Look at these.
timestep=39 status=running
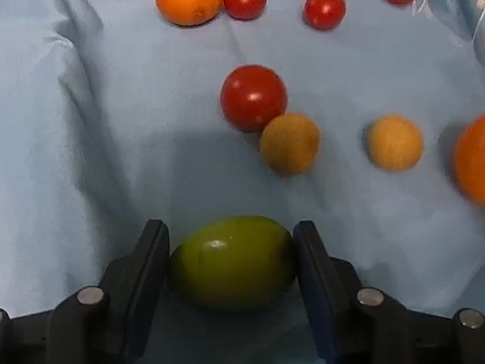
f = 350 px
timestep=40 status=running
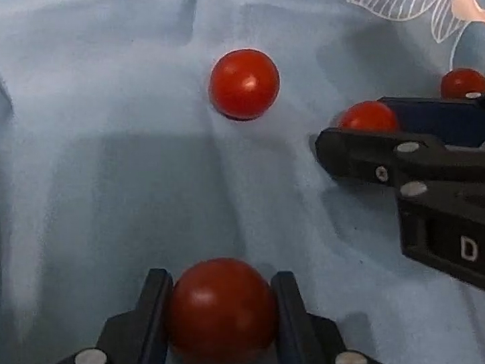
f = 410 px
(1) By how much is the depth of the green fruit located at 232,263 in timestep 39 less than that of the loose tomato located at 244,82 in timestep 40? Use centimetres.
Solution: 5.1 cm
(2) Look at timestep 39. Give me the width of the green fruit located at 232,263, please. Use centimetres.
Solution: 4.0 cm
